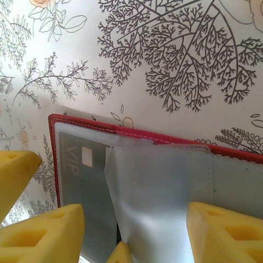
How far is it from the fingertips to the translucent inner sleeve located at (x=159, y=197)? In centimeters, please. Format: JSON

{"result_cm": 1.3}

